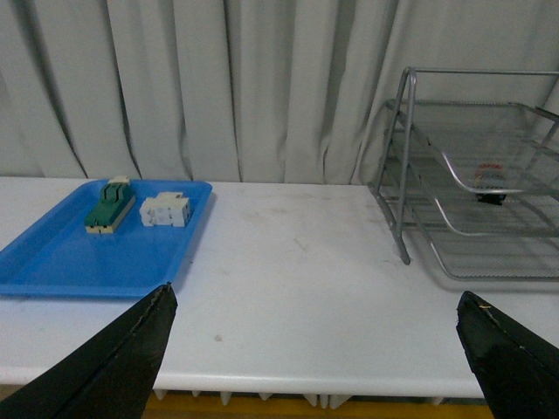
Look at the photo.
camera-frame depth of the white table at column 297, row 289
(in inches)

18.9 in

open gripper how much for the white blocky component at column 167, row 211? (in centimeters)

8.3 cm

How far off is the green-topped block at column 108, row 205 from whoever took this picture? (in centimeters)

61.0 cm

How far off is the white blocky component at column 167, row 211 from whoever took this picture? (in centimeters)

58.8 cm

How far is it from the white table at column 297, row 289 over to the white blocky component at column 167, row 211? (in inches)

10.3 in

